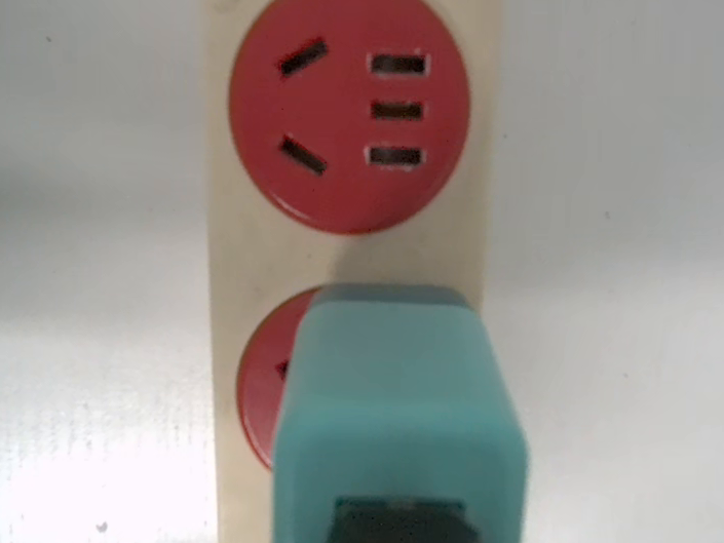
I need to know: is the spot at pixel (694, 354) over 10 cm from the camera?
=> yes
